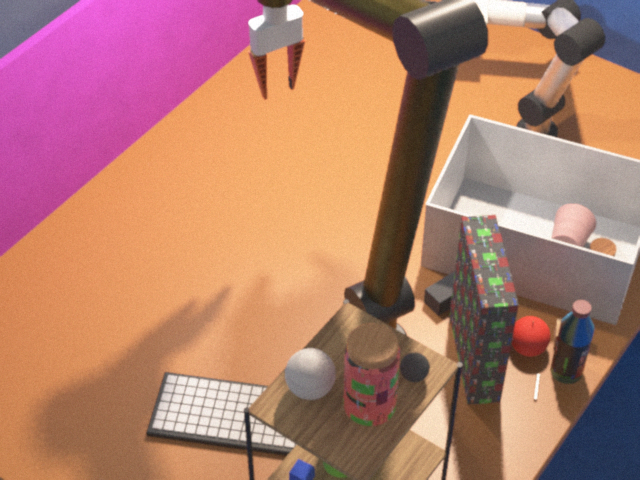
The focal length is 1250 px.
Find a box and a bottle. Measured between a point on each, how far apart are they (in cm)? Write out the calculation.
Box: at (482, 309), depth ≈ 197.6 cm
Bottle: at (573, 344), depth ≈ 211.8 cm
Difference across the image ≈ 18.6 cm
Depth difference = 211.8 - 197.6 = 14.2 cm
Distance = sqrt(difference across the image^2 + depth difference^2) = sqrt(18.6^2 + 14.2^2) = 23.4 cm
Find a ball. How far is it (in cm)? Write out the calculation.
Position in the image: (414, 367)
Edges: (404, 357), (425, 377)
Span in pixels = sqrt((425 - 404)^2 + (377 - 357)^2) = 29 px
Actual span ≈ 3.8 cm
Distance from the camera = focal length * actual span / span in pixels = 1250 * 3.8 / 29 = 163.8 cm
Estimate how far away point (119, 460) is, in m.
2.096
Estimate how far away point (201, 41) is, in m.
2.662
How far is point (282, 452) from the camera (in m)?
2.094
